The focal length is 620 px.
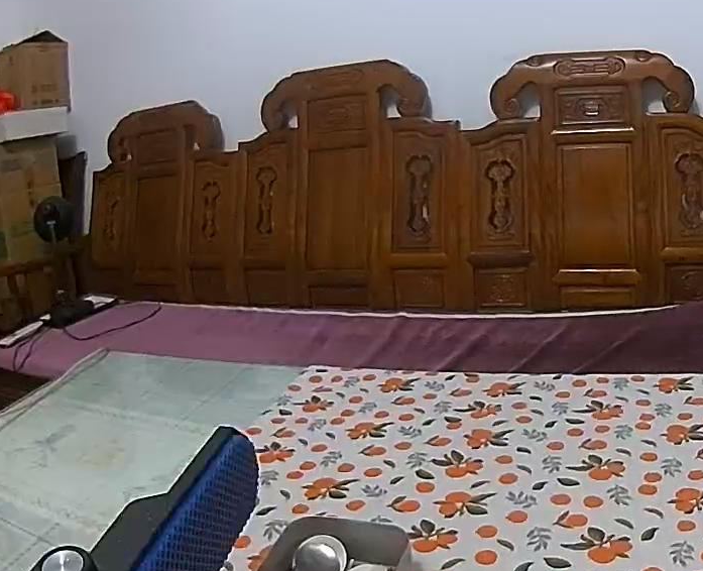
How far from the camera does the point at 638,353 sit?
3.800 feet

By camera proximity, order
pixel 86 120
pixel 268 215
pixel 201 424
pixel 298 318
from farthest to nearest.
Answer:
1. pixel 86 120
2. pixel 268 215
3. pixel 298 318
4. pixel 201 424

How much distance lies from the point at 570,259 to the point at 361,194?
0.602 metres

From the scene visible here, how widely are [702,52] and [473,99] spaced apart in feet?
2.046

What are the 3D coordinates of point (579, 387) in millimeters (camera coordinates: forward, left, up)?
(849, -325, -151)

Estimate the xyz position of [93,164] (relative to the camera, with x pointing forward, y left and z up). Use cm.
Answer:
(227.3, 103.8, 44.9)

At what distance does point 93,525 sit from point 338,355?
786 millimetres

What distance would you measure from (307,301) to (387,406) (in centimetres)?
93.6

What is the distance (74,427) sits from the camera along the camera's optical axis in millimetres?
946

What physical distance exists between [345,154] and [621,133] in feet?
2.499

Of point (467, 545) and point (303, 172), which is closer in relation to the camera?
point (467, 545)

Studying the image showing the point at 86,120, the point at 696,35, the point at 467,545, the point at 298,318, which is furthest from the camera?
the point at 86,120

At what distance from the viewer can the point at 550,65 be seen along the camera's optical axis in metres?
1.462

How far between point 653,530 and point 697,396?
1.000 feet

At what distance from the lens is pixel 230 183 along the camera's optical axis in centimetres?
192.1

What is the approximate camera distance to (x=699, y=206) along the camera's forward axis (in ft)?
4.354

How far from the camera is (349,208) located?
5.710ft

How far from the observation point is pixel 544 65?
1.469 meters

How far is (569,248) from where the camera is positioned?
147.5 centimetres

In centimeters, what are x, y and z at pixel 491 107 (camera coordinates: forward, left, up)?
(158.0, -36.2, 47.6)

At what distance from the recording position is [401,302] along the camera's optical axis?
1674 mm

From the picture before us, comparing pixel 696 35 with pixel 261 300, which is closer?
pixel 696 35
